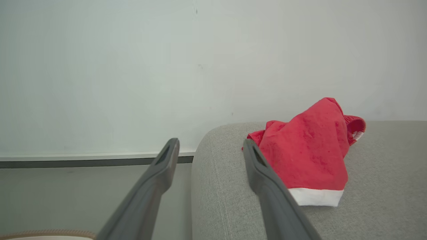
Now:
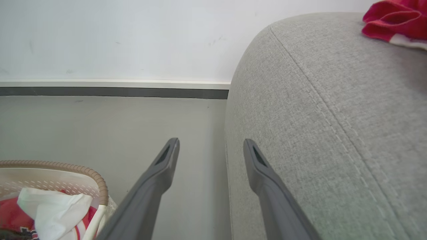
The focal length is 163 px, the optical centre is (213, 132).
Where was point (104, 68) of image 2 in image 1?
[94, 146]
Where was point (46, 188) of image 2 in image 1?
out of view
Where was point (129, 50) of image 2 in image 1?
[116, 133]
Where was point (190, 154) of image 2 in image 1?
[163, 214]
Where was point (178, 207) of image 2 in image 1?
out of view
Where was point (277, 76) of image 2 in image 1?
[201, 170]
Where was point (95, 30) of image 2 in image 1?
[91, 121]
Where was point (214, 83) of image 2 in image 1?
[183, 152]
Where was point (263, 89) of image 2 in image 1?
[196, 176]
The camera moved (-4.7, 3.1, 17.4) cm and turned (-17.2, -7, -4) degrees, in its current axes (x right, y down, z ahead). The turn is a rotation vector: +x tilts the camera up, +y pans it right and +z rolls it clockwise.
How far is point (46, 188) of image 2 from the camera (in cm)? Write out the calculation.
Match in image 1: out of view, so can't triangulate
Depth ≈ 27.8 cm
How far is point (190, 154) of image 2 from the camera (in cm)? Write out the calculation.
Match in image 1: (163, 214)
Lens distortion: small
Corrected for the turn = (163, 214) rotated by (17.2, 7, 4) degrees = (184, 155)
Parallax in x = 184 - 190 = -6 px, too small to triangulate
Depth ≈ 45.3 cm
